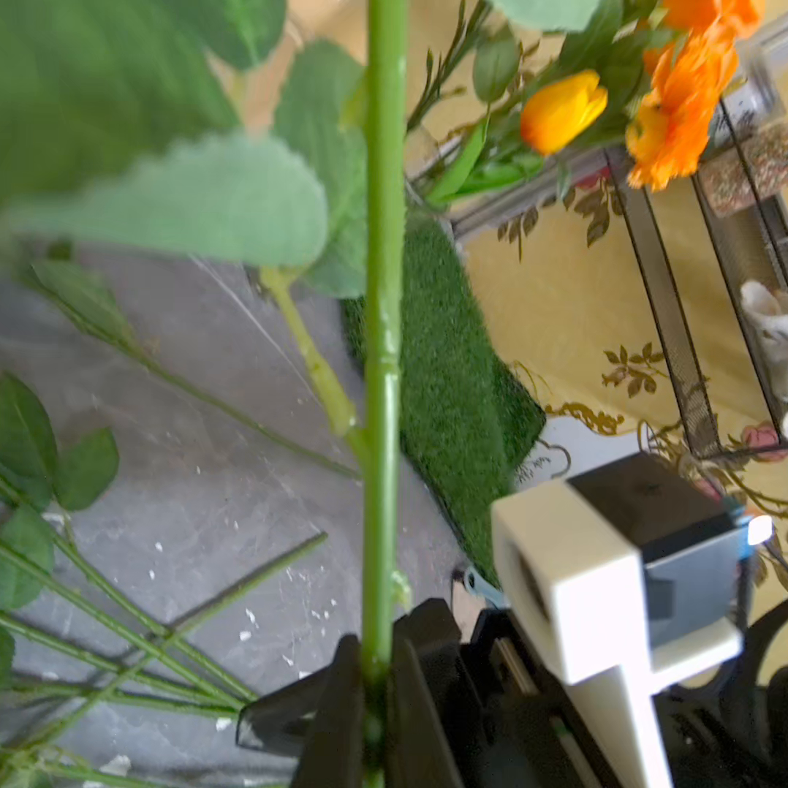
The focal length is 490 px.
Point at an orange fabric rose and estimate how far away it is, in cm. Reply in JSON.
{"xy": [666, 135], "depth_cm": 28.5}
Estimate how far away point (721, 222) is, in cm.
57.1
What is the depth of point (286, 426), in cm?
46.7
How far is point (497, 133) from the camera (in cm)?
31.5
